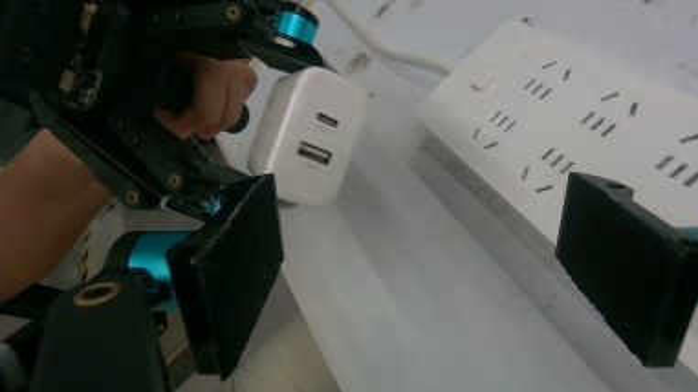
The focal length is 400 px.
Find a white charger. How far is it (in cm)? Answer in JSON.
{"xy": [308, 130], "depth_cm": 13.8}
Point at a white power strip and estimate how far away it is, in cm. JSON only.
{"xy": [543, 114], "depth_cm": 20.4}
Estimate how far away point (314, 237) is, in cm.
30.7
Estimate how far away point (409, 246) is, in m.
0.253
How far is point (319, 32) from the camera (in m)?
0.450
